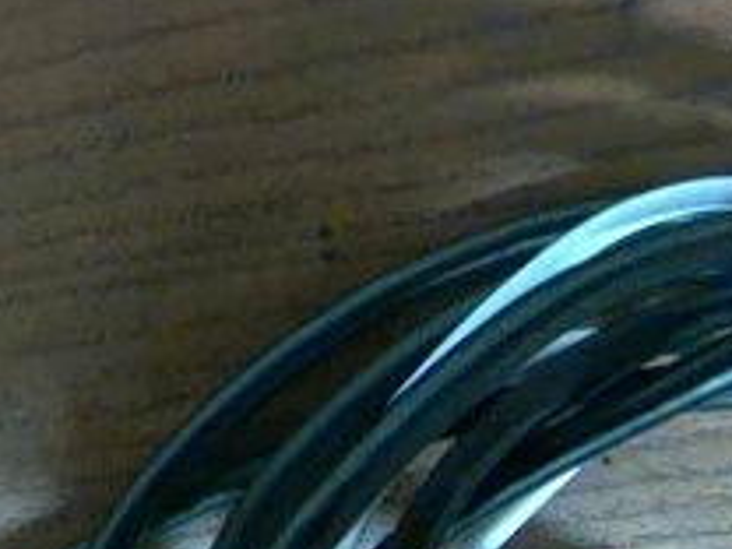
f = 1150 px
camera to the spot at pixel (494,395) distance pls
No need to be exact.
around 12 cm
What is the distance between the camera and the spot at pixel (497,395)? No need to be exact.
around 12 cm
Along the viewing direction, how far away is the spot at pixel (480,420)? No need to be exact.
around 12 cm
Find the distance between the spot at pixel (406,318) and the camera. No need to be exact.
around 13 cm
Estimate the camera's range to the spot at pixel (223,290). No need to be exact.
around 13 cm
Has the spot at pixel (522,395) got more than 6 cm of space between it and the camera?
yes
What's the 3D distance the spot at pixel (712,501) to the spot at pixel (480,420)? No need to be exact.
around 3 cm
